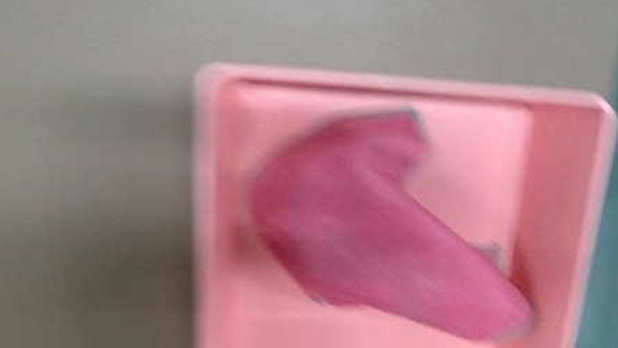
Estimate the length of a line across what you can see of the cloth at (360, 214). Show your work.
Real size: about 16.4 cm
Endpoints: (310, 132), (428, 326)
Size in the image = sqrt((428 - 310)^2 + (326 - 132)^2) = 227 px
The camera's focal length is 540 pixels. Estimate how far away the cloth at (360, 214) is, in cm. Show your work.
Distance from the camera = focal length * real size / size in the image = 540 * 16.4 / 227 = 39.0 cm
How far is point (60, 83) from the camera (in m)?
0.377
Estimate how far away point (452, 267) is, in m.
0.375
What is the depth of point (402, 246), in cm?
37.5
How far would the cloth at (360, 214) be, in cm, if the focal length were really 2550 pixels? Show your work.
Distance from the camera = focal length * real size / size in the image = 2550 * 16.4 / 227 = 184.2 cm
